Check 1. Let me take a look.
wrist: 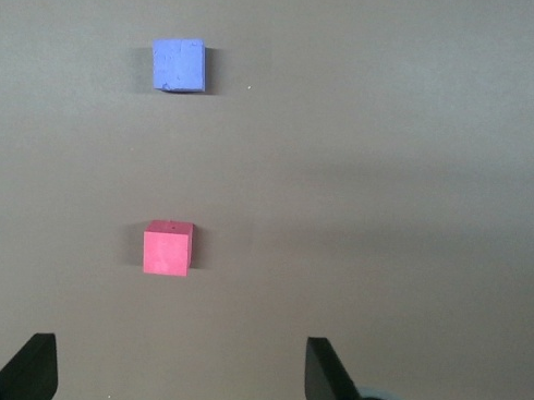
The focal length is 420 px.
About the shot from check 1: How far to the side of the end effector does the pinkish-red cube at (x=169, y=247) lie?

left: 4.2 cm

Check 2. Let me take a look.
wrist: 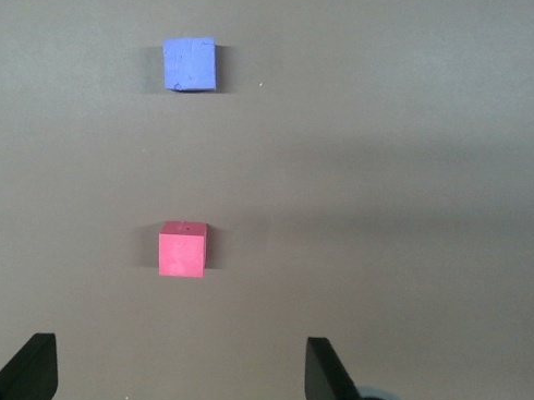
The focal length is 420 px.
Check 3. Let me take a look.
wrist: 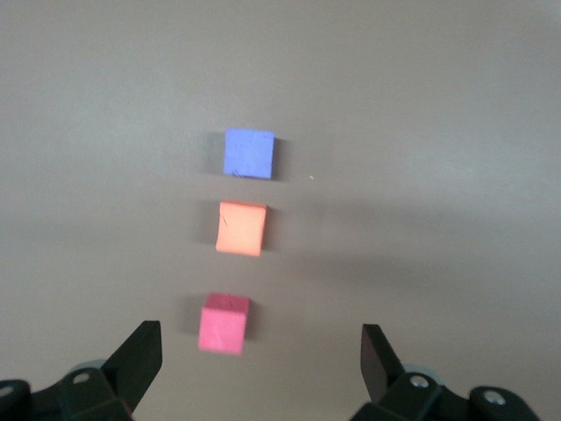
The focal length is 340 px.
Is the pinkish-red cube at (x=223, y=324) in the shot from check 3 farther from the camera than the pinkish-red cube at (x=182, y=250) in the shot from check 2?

no

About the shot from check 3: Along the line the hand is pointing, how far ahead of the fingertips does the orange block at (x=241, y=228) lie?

28.2 cm

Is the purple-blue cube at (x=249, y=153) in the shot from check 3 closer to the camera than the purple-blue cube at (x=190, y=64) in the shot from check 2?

yes

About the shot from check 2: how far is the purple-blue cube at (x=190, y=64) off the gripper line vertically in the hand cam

up: 19.5 cm

